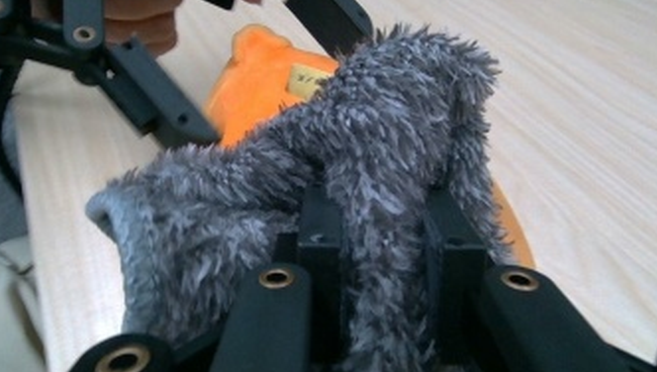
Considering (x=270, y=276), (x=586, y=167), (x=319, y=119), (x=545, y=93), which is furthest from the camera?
(x=545, y=93)

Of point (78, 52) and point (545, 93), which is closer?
point (78, 52)

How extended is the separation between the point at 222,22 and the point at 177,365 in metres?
0.355

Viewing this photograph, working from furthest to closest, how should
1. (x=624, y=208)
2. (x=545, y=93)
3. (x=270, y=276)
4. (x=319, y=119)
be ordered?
(x=545, y=93) → (x=624, y=208) → (x=319, y=119) → (x=270, y=276)

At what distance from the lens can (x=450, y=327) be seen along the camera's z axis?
76 mm

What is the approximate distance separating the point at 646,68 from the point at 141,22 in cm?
36.0

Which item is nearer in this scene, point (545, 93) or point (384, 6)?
point (545, 93)

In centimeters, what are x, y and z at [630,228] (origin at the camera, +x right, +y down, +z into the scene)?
(16.4, 2.3, 23.2)

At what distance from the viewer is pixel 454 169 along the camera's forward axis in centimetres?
9.6

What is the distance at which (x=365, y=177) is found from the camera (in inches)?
3.41

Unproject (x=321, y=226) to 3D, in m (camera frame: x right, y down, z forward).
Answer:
(-0.001, 0.007, 0.079)

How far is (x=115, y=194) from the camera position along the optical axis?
96 millimetres

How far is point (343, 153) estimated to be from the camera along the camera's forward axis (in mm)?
90

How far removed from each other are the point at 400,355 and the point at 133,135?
0.251 metres

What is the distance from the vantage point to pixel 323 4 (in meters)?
0.170

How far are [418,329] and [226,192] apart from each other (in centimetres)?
5.0

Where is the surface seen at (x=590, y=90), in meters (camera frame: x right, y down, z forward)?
(0.192, -0.070, 0.311)

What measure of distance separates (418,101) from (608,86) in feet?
0.981

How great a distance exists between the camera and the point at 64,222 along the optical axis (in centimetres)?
23.2

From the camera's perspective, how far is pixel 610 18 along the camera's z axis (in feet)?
1.244

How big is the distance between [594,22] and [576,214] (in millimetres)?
231

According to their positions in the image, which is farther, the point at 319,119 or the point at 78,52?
the point at 78,52

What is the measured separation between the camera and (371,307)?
0.256 feet
